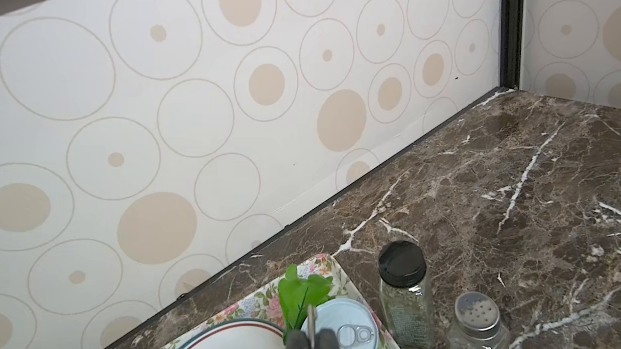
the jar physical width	0.047 metres.
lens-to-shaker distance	0.262 metres.
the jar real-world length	0.110 metres.
